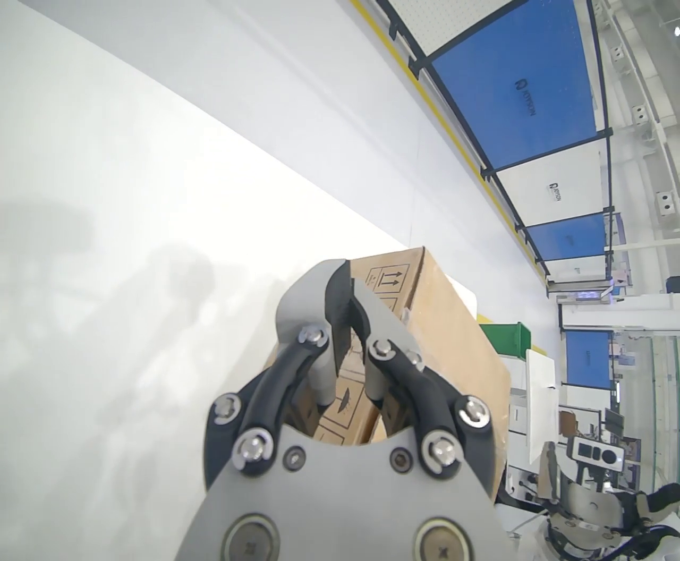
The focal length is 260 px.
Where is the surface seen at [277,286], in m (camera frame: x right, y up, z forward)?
(-0.085, -0.007, 0.308)

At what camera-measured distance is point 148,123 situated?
0.23 meters

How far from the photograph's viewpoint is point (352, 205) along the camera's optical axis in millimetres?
1350

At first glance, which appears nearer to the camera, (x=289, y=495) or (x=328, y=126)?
(x=289, y=495)

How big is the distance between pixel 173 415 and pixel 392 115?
198.1cm

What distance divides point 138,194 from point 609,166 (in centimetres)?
361.9

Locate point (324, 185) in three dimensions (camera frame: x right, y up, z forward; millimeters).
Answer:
(-108, 460, 1224)

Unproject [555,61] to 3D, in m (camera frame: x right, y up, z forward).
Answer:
(1.520, 1.599, 1.658)

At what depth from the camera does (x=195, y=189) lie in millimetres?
254

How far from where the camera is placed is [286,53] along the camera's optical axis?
3.660 feet

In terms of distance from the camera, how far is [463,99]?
84.67 inches

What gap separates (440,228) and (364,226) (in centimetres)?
178.9

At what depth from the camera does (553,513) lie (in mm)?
261

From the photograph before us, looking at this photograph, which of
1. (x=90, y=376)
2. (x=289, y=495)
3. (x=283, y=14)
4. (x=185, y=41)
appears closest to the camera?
(x=289, y=495)

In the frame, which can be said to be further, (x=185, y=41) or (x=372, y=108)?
(x=372, y=108)

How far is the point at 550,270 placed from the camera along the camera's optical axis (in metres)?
4.48

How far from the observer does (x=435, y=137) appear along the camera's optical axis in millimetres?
2104

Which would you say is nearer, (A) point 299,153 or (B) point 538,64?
(A) point 299,153

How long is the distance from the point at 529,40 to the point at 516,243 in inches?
99.75

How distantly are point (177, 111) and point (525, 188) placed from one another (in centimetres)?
366.6

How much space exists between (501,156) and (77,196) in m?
3.31

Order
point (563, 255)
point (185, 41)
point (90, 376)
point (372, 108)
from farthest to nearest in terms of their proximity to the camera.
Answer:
point (563, 255) → point (372, 108) → point (185, 41) → point (90, 376)

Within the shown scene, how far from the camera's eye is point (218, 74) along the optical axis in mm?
894
